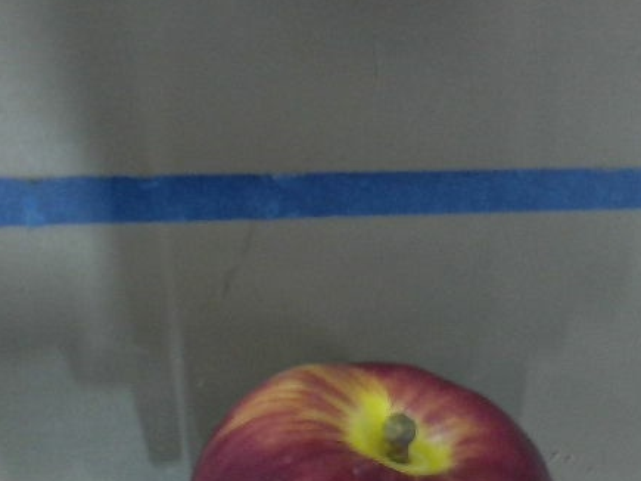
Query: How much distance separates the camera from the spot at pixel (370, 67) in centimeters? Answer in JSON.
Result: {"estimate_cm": 14.0}
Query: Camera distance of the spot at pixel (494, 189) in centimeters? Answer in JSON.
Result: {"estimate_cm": 15.4}
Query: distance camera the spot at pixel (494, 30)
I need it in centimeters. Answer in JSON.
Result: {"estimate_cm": 14.3}
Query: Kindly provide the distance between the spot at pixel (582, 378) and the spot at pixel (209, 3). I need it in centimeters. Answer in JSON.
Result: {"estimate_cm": 12.6}
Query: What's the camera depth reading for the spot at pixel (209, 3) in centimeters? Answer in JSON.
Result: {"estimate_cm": 13.0}
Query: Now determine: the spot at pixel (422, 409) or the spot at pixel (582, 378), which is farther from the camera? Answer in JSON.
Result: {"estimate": "spot at pixel (582, 378)"}
